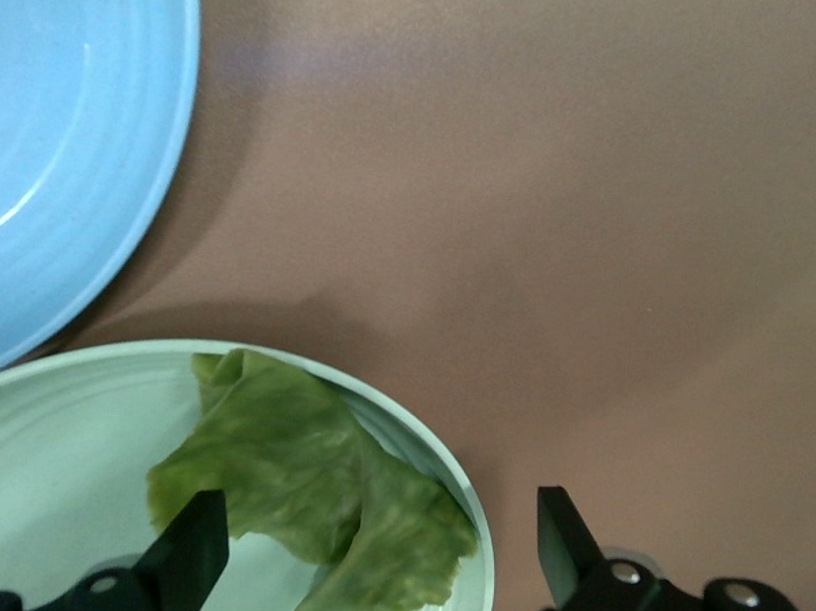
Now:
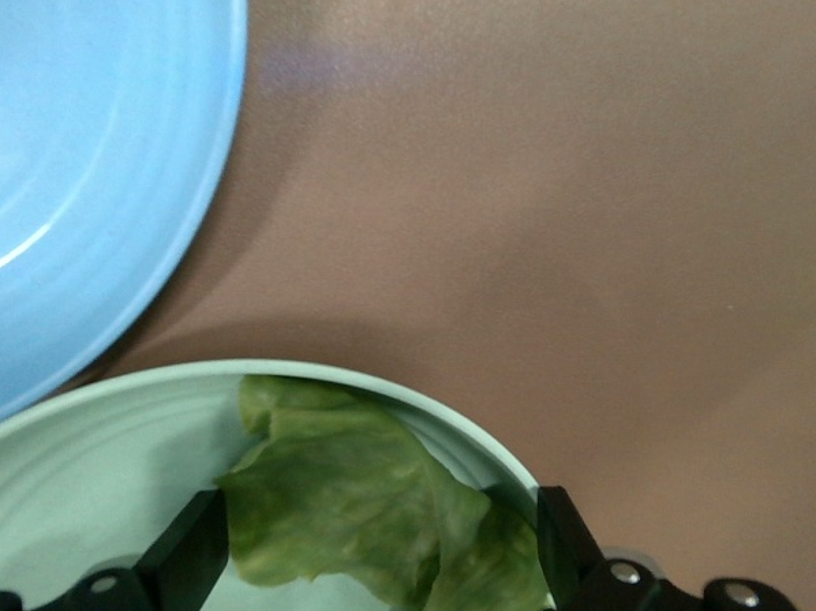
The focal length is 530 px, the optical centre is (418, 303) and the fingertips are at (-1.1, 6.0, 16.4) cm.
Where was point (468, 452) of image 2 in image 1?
[397, 429]
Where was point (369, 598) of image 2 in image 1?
[288, 556]
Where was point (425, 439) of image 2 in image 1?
[358, 416]
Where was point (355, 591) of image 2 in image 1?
[276, 549]
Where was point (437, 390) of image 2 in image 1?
[377, 375]
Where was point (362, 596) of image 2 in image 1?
[282, 555]
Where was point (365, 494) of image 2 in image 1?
[301, 461]
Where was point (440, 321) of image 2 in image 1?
[391, 311]
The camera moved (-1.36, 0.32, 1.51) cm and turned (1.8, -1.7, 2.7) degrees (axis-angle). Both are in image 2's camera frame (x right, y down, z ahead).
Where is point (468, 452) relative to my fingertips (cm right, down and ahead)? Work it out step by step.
Match in image 1: (397, 429)
Lens distortion: small
Corrected for the turn = (397, 429) rotated by (-1.8, 1.7, -2.7) degrees = (419, 447)
Shift in x = 419 - 468 = -49 px
Pixels from centre = 419 - 418 = 1 px
Depth = (focal length * move right - pixels from centre * move ahead) / shift = (530 * (-1.36) - 1 * 1.51) / (-49) = (-720.8 - 1.51) / (-49) = -722.31 / (-49) = 14.7 cm
Right of the camera = (x - centre x) * depth / focal length = (468 - 418) * 14.7 / 530 = 1.4 cm
Down from the camera = (y - centre y) * depth / focal length = (452 - 303) * 14.7 / 530 = 4.1 cm
Offset = (right, down, depth) - fingertips = (1.4, 4.1, 14.7) - (-1.1, 6.0, 16.4) = (2.5, -1.9, -1.7) cm
Would the fingertips close on that exact spot? no
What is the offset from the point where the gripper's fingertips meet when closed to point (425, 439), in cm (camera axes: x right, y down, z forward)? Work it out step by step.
Match in image 1: (358, 416)
Lens distortion: small
Corrected for the turn = (358, 416) rotated by (-1.8, 1.7, -2.7) degrees = (379, 436)
Shift in x = 379 - 425 = -46 px
Pixels from centre = 379 - 418 = -39 px
Depth = (focal length * move right - pixels from centre * move ahead) / shift = (530 * (-1.36) - (-39) * 1.51) / (-46) = (-720.8 - (-58.89)) / (-46) = -661.91 / (-46) = 14.4 cm
Right of the camera = (x - centre x) * depth / focal length = (425 - 418) * 14.4 / 530 = 0.2 cm
Down from the camera = (y - centre y) * depth / focal length = (439 - 303) * 14.4 / 530 = 3.7 cm
Offset = (right, down, depth) - fingertips = (0.2, 3.7, 14.4) - (-1.1, 6.0, 16.4) = (1.3, -2.3, -2.0) cm
Would the fingertips close on that exact spot? no
